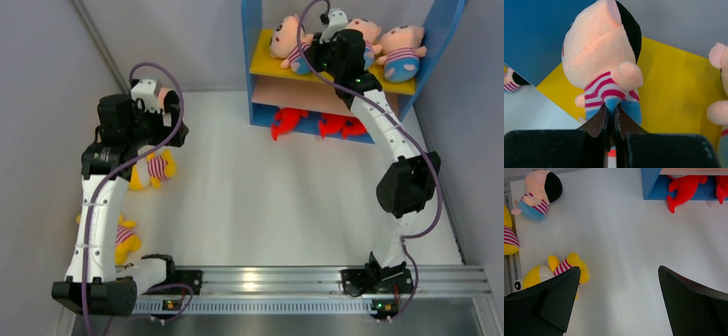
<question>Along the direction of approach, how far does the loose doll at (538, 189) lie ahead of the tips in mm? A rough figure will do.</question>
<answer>Approximately 308 mm</answer>
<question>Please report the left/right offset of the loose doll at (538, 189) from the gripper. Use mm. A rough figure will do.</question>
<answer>Left by 233 mm</answer>
